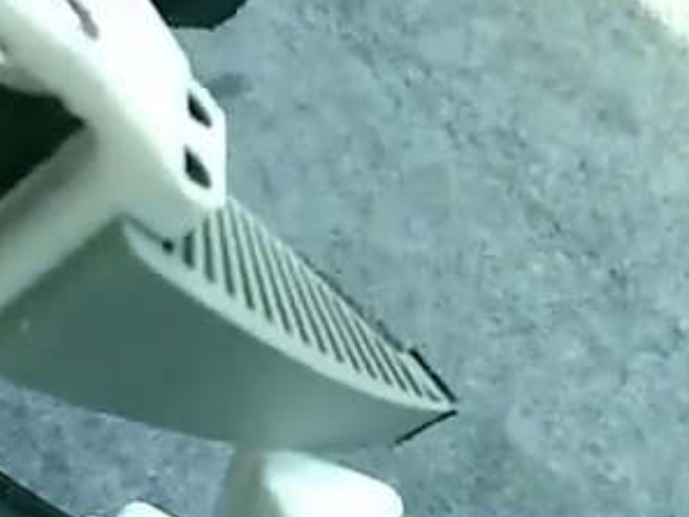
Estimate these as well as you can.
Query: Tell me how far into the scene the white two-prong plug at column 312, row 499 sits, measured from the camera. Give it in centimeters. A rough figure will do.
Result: 13
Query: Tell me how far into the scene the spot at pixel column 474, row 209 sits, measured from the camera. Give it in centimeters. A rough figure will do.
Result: 27
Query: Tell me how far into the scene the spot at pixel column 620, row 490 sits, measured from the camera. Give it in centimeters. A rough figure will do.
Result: 24
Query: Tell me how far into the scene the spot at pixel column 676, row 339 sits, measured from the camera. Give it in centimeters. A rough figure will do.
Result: 25
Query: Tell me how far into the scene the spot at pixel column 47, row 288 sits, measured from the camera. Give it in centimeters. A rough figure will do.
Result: 10
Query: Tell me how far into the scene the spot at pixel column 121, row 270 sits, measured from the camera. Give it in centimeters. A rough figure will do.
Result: 10
